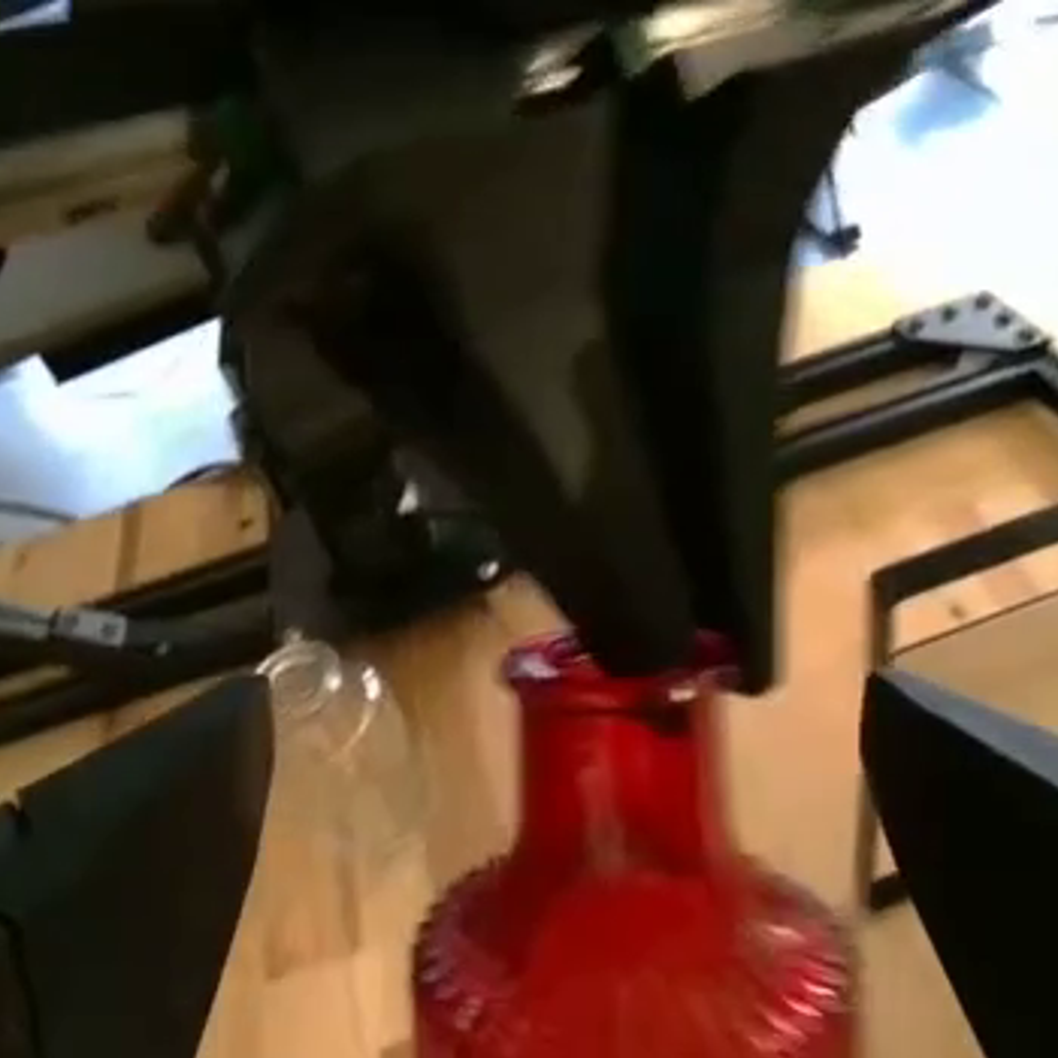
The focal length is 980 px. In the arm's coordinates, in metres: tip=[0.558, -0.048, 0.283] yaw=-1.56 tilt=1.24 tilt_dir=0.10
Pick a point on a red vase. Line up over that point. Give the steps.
Red vase: pixel (630, 965)
Spot straight below the gripper: (598, 786)
Error right in the picture ≈ 0.001 m
Error up in the picture ≈ -0.018 m
Picture right, in the arm's axes = (cos(yaw), sin(yaw)) = (cos(-1.56), sin(-1.56)) = (0.011, -1.000)
Picture up, in the arm's axes = (-sin(yaw), cos(yaw)) = (1.000, 0.011)
Move = error right · picture right + error up · picture up = 0.001 · (0.011, -1.000) + (-0.018) · (1.000, 0.011) = (-0.018, -0.001) m
Target = tip + move = (0.558, -0.048) + (-0.018, -0.001) = (0.540, -0.049) m
Distance to move = √((-0.018)² + (-0.001)²) = 0.018 m
Lined up to begin with (within 0.02 m)? 0.018 < 0.02, so yes
